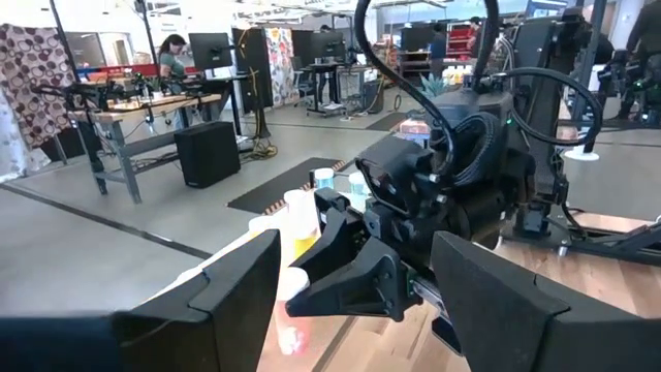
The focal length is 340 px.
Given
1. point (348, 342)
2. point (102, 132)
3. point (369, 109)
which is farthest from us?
point (369, 109)

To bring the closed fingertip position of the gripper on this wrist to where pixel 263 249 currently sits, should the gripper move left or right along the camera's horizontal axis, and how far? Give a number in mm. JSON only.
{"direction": "left", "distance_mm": 28}

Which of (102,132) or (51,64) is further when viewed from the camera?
(51,64)

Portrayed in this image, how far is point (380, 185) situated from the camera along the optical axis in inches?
9.92

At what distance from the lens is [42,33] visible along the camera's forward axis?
3.392m

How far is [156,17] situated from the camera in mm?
4223

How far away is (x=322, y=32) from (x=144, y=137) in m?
3.441

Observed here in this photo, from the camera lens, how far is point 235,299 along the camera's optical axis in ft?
0.212

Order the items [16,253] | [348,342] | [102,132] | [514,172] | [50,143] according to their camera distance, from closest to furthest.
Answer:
[514,172] < [348,342] < [16,253] < [102,132] < [50,143]

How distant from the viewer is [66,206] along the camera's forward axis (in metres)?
3.056

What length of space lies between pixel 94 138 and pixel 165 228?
126.7cm

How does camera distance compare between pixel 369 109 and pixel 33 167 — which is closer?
pixel 33 167

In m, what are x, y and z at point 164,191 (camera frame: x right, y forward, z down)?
(-1.628, 3.231, 0.028)

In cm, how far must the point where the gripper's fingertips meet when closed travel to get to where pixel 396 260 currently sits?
12.4

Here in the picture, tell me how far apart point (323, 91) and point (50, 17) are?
376.0 cm

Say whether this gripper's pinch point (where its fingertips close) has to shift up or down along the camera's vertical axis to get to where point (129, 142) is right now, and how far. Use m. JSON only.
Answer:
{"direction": "up", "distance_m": 0.446}

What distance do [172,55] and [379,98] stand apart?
11.005ft

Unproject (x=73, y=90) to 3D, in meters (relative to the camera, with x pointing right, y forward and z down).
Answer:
(-2.200, 2.813, -0.836)

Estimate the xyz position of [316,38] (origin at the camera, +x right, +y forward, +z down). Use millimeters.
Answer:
(-261, 5431, -2442)

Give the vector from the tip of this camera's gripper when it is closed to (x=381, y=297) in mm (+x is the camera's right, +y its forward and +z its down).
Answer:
(25, 131, 59)

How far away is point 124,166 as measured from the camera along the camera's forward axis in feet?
9.205

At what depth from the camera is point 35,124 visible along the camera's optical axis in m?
3.533

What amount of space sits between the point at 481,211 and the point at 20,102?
15.379 ft

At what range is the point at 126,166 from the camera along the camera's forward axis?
2.823m

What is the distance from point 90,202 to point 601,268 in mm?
3700

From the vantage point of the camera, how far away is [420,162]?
0.768ft

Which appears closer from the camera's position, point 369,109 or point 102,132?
point 102,132
